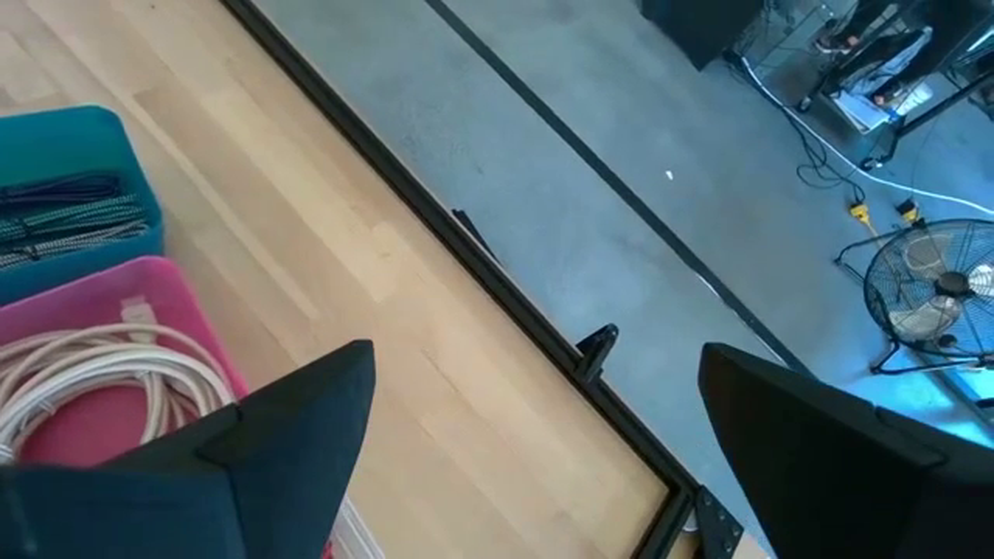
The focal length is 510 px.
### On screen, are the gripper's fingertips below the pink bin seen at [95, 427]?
No.

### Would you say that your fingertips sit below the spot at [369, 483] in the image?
No.

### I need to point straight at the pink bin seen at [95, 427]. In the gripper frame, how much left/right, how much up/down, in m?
You'd move 0.30 metres to the left and 0.17 metres down.

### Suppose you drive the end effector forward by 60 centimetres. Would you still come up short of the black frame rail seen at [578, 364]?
No

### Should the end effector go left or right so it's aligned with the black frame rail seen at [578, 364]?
The black frame rail seen at [578, 364]? right.

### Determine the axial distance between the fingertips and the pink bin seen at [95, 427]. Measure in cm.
Something like 20 centimetres.

